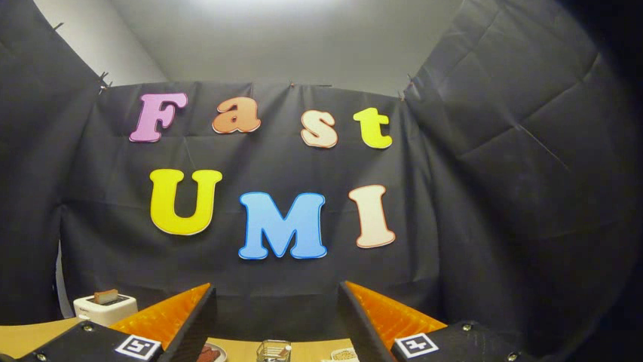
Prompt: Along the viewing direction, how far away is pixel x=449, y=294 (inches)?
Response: approx. 29.6 inches

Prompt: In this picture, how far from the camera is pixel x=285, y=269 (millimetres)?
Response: approx. 839 millimetres

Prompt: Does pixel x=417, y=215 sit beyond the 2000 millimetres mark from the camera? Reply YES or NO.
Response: NO

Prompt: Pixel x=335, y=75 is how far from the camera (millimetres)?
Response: approx. 2771 millimetres

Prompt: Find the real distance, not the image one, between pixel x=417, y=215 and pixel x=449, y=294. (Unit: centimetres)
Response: approx. 39.7 centimetres

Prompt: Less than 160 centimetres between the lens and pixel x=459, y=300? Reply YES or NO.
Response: YES

